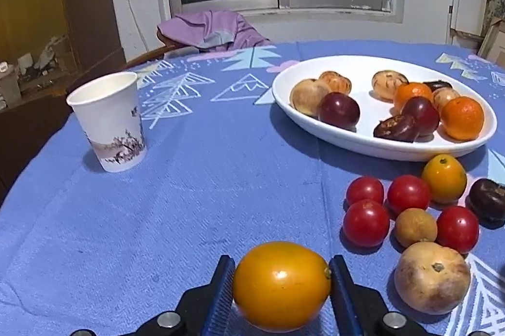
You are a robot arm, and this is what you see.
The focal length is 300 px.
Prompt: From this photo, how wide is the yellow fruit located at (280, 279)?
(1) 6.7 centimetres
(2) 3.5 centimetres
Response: (2) 3.5 centimetres

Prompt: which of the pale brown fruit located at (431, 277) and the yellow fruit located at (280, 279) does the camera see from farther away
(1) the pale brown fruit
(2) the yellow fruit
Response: (1) the pale brown fruit

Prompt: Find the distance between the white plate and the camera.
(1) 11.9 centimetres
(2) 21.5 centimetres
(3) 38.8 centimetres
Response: (3) 38.8 centimetres

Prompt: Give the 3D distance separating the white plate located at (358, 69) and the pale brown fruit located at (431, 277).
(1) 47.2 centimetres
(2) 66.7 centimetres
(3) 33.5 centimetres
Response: (3) 33.5 centimetres

